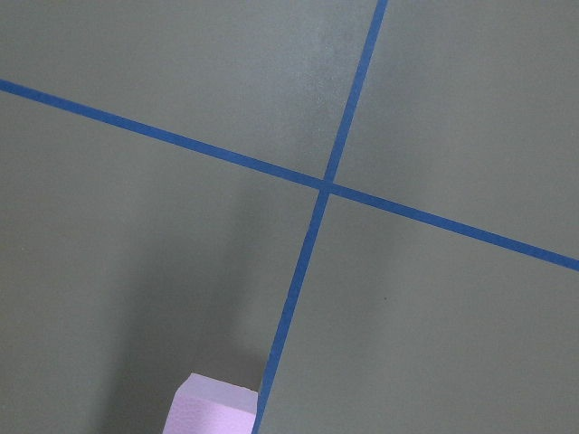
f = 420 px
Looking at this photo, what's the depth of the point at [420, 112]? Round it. About 41 cm
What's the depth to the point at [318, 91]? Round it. About 41 cm
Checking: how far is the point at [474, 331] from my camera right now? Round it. About 38 cm
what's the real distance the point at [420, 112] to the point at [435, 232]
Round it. About 12 cm
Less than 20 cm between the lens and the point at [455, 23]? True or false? False
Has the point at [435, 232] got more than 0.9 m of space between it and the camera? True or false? False
